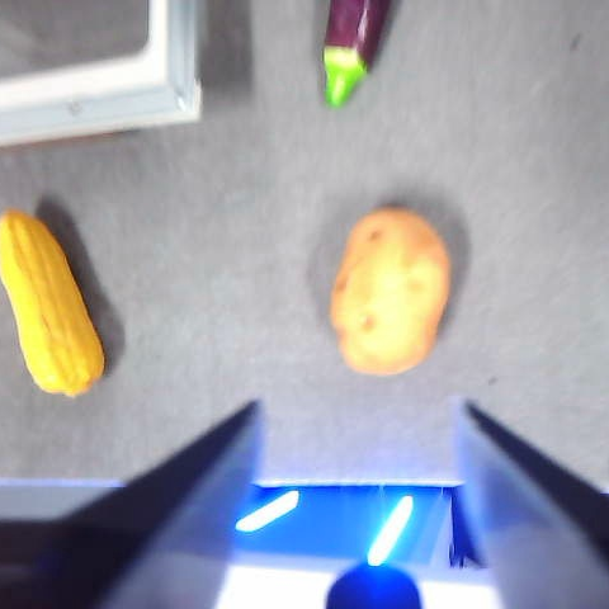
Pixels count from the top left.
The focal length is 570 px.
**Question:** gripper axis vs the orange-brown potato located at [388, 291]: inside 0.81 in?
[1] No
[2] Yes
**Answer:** [1]

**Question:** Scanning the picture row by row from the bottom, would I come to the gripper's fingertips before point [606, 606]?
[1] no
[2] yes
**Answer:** [1]

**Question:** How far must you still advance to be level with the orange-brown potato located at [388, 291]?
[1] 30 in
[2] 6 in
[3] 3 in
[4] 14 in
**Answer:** [2]

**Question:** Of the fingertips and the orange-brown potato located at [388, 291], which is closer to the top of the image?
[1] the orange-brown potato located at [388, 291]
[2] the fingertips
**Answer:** [1]

